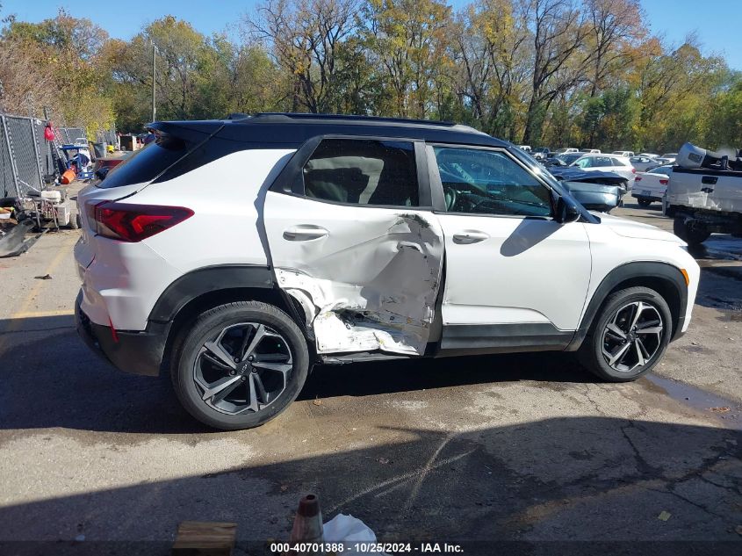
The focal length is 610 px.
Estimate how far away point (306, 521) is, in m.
2.307
